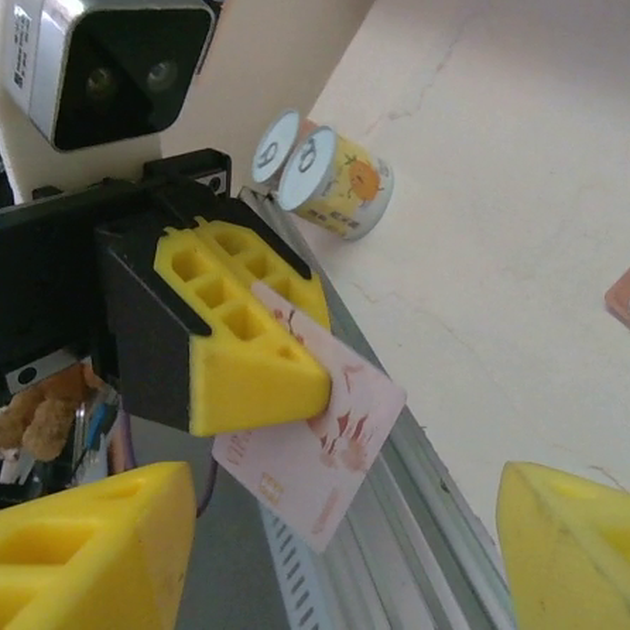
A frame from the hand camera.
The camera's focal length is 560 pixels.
fingertip-to-card distance (centimeters) = 7
